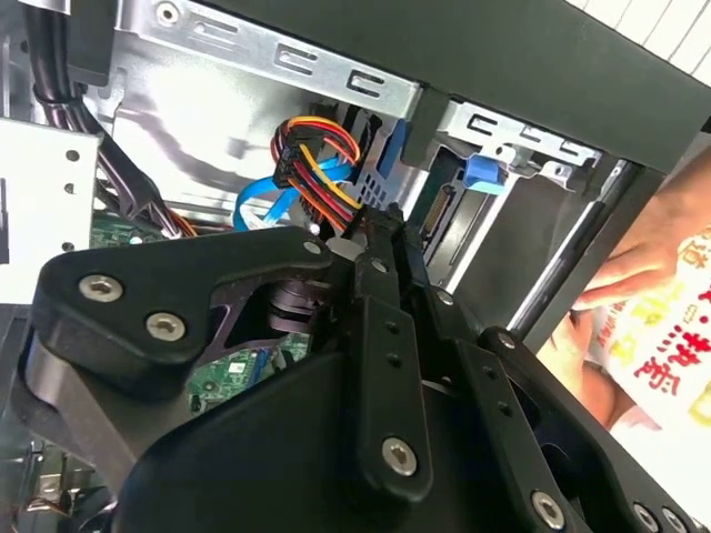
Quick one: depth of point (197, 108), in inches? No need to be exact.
It's roughly 11 in from the lens.
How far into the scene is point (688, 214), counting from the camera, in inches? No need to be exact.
Approximately 18 in.
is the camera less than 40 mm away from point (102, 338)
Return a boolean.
False
